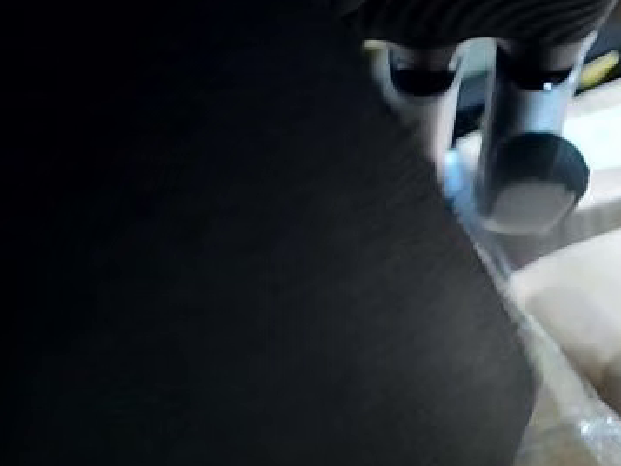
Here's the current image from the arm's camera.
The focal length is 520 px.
Prompt: Tell me which of the spot at 475,327 and the spot at 520,199 is more distant from the lens.
Response: the spot at 520,199

Prompt: How far is the spot at 446,53 from me, looking through this camera? Give it in inches.
Response: about 3.8 inches

Prompt: What distance is the spot at 256,399 from the camera at? Give it in inches.
Response: about 1.6 inches

Prompt: What is the distance between the camera and the spot at 223,179? Give it in inches.
Response: about 1.6 inches

Prompt: Looking at this photo, what's the depth of the spot at 583,313? Give it in inches.
Response: about 4.7 inches

Prompt: Distance between the spot at 446,53 and the spot at 583,313 please
Give it in inches.
Response: about 2.8 inches

Prompt: Tell me the distance from the viewpoint to the spot at 277,254. Give it in inches.
Response: about 1.6 inches

